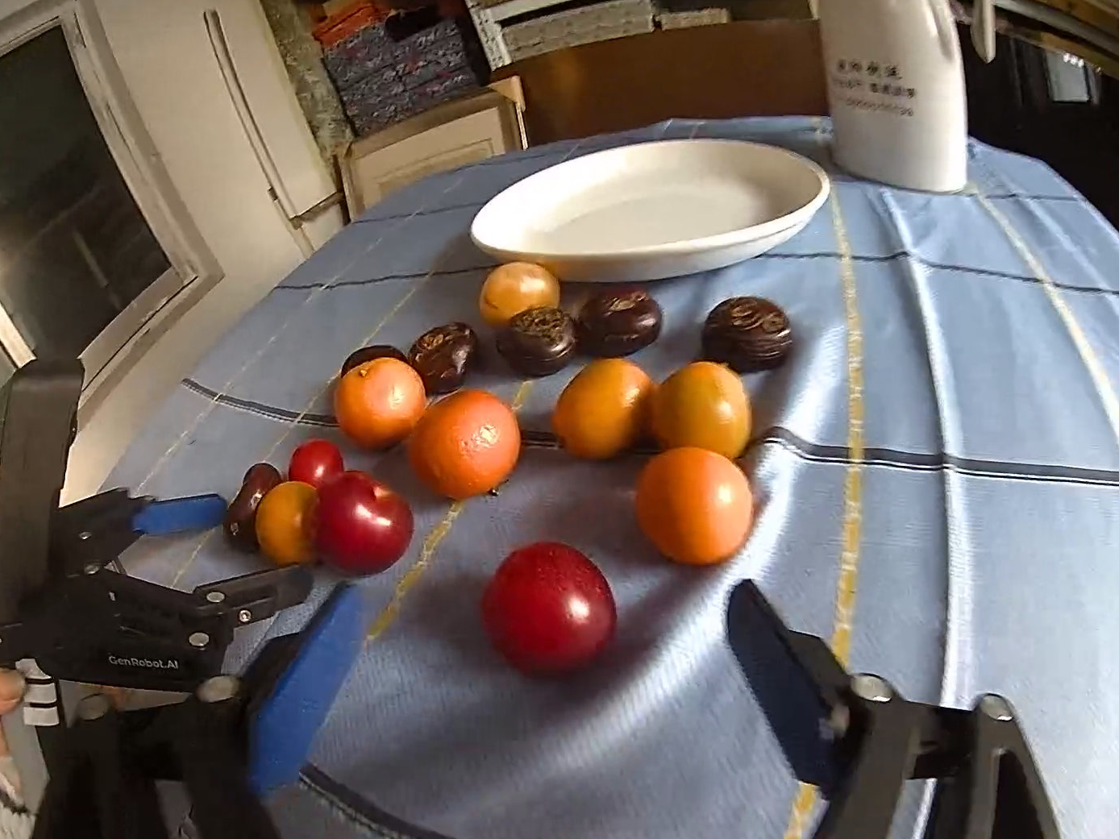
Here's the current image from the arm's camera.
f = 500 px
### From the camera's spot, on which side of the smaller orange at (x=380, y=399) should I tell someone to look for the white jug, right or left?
Right.

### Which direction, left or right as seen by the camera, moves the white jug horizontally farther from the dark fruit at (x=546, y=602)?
Right.

